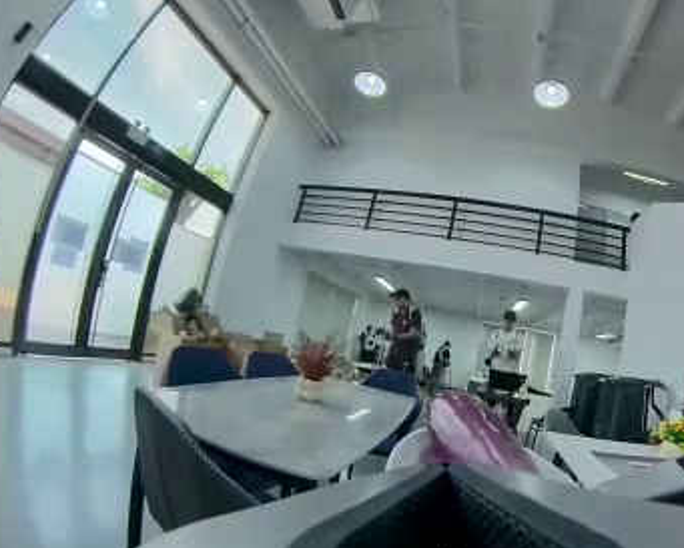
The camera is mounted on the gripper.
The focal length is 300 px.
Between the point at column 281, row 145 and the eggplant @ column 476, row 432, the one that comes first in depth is the eggplant @ column 476, row 432.
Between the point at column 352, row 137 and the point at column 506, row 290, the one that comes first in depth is the point at column 506, row 290.
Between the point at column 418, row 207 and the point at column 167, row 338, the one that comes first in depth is the point at column 167, row 338.
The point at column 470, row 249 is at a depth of 4.6 metres.
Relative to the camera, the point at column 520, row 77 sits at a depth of 4.6 metres.
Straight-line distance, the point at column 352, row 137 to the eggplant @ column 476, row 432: 6.7 metres.
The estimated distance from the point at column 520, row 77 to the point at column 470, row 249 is 3.6 metres.
